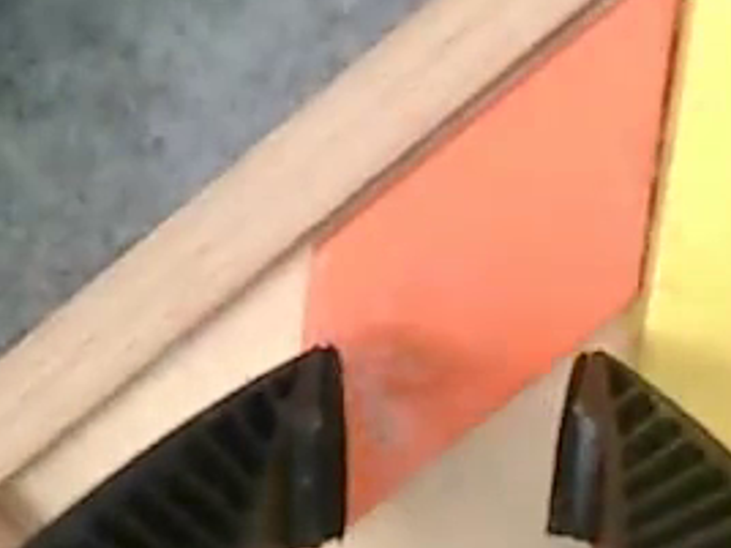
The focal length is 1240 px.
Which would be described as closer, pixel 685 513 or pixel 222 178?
pixel 685 513

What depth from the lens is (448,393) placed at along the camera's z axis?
13.8 cm

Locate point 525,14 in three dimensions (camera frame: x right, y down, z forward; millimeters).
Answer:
(17, -27, 128)

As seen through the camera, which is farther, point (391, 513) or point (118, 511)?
point (391, 513)

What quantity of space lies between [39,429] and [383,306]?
40 millimetres

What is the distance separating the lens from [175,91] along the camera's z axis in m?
0.135

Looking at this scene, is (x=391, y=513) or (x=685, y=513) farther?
(x=391, y=513)

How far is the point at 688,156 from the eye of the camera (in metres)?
0.129

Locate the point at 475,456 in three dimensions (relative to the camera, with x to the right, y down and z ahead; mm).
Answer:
(12, 21, 141)

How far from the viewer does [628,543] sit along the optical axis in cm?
10.1

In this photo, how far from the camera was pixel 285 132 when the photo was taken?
0.429ft

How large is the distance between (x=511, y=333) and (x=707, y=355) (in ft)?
0.070

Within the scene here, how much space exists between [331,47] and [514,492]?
2.13 inches

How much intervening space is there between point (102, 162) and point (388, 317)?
0.117 ft

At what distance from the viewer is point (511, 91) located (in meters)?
0.131

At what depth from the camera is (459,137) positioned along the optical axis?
13.1 cm

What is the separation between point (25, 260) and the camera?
0.454ft

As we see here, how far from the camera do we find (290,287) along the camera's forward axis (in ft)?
0.452

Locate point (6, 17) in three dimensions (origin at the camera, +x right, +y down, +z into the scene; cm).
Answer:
(-3.9, -2.8, 13.4)
